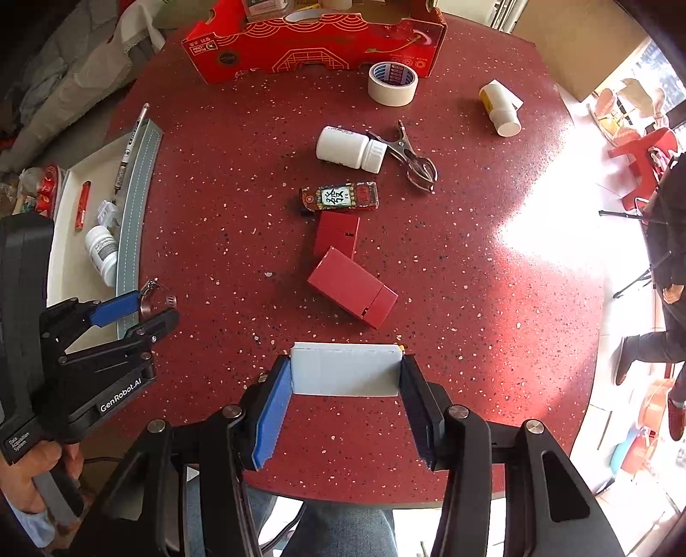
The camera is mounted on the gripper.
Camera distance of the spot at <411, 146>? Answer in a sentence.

The spot at <411, 146> sits about 23.0cm away.

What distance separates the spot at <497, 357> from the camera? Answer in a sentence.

The depth is 21.8cm.

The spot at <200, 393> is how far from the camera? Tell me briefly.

Roughly 21.9cm from the viewpoint.

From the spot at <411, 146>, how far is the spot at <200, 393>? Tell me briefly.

Somewhere around 32.2cm.

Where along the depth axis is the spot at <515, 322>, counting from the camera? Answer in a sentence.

That's 21.9cm.

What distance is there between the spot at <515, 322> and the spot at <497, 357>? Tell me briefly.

3.9cm or so.

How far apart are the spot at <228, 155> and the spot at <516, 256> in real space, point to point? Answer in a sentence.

It's about 31.2cm.

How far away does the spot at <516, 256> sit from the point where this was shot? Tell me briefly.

Depth: 22.2cm.

